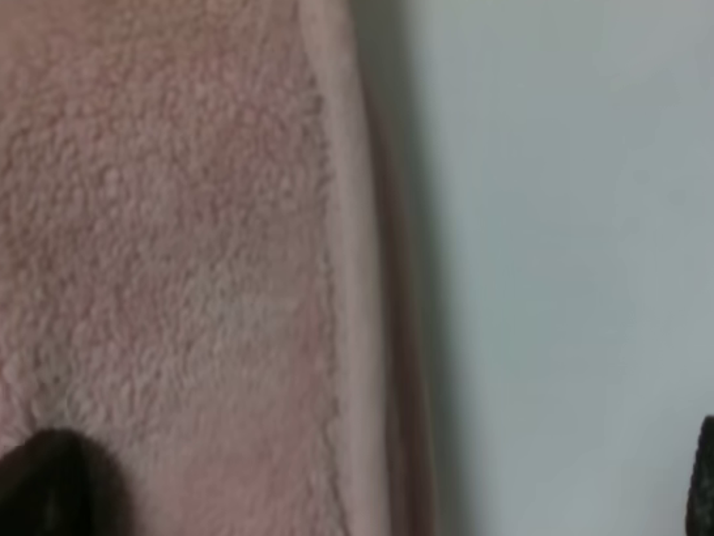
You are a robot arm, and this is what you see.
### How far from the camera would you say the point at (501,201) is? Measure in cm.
15

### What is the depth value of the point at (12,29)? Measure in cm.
12

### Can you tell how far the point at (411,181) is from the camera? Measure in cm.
14

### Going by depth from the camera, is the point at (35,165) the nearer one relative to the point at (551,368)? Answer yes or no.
yes

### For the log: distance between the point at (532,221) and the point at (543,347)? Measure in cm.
2

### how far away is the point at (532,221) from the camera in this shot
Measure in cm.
15

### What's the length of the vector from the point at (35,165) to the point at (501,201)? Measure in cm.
8

